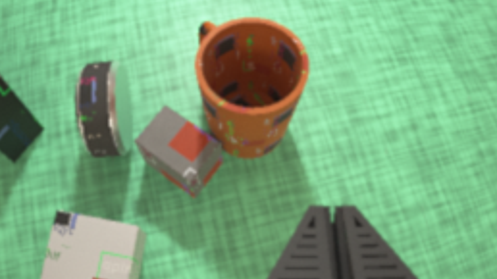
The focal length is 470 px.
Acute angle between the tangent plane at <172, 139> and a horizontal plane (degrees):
0°
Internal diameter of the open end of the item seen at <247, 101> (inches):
3.1 in
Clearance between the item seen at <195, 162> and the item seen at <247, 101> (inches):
0.3 in
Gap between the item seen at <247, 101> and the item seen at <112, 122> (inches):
2.7 in
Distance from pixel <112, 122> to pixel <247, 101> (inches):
5.5 in
